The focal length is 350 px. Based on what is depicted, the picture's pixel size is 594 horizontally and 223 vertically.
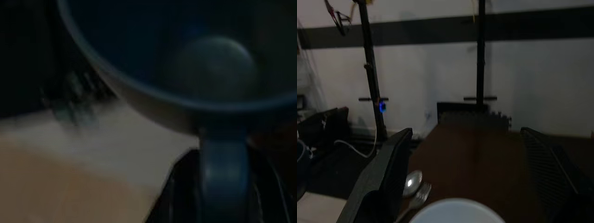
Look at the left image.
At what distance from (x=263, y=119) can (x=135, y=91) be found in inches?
1.16

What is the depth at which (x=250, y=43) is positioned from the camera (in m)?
0.150

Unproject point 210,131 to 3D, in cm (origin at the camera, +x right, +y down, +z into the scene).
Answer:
(1.5, 0.5, 8.4)

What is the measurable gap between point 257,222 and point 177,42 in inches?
3.88

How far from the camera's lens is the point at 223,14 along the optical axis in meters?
0.150

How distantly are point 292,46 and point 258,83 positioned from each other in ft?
0.066

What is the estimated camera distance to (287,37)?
13.5cm

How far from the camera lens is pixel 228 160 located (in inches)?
3.19

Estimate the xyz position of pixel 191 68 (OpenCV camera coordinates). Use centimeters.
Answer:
(1.9, -1.8, 15.2)

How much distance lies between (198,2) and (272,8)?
0.030 meters

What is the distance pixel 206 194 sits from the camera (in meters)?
0.080

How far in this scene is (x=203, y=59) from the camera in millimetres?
153

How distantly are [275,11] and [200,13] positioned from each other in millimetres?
31

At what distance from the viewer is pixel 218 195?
80 mm

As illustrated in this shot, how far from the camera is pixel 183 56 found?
15.4cm

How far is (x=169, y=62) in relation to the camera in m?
0.152

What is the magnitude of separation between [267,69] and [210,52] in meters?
0.026

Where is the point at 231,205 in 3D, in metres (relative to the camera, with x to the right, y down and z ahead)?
(0.019, 0.021, 0.079)
